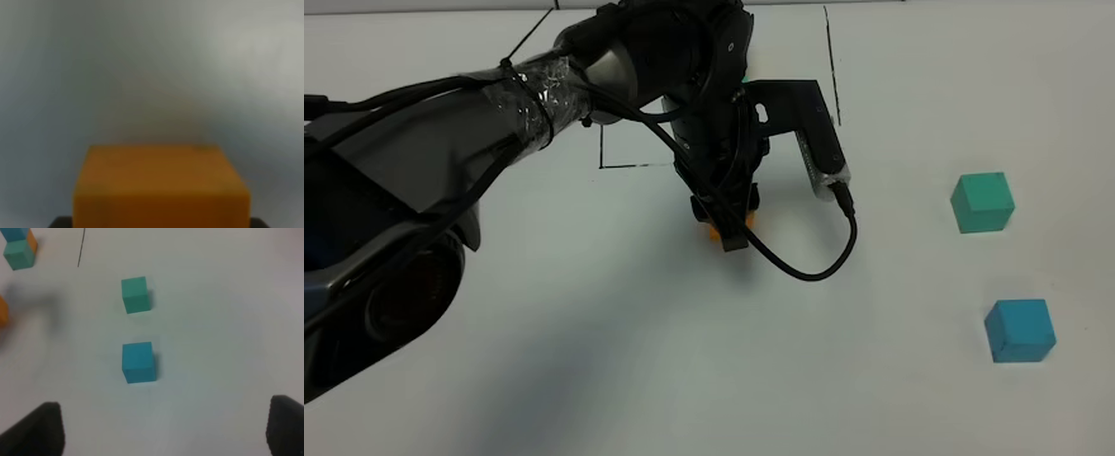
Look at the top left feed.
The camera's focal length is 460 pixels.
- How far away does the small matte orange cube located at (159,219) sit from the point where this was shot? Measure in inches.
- about 4.1 in
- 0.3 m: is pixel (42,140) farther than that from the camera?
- nope
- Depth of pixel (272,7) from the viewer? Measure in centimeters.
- about 13.5 cm
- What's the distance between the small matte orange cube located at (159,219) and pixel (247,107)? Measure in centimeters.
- about 5.4 cm
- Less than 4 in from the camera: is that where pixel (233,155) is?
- nope
